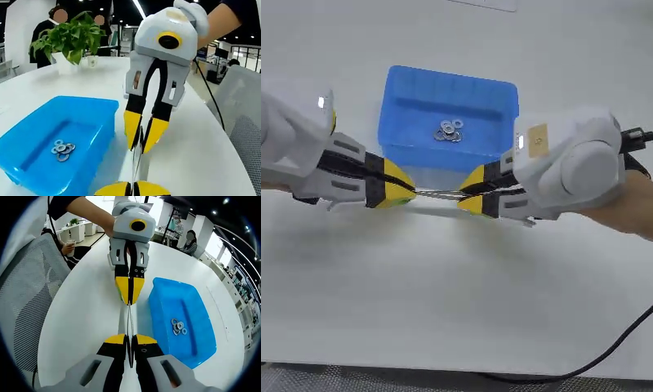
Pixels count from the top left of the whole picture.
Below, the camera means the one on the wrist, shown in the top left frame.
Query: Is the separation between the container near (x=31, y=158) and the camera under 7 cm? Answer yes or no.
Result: No.
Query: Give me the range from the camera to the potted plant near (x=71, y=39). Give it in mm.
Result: 555 mm.
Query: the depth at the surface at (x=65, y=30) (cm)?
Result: 55.3 cm.
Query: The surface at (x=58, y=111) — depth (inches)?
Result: 8.8 in.
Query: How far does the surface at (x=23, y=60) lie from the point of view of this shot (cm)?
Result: 217.4 cm.
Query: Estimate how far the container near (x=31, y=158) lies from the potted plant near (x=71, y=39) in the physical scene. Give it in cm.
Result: 56.6 cm.
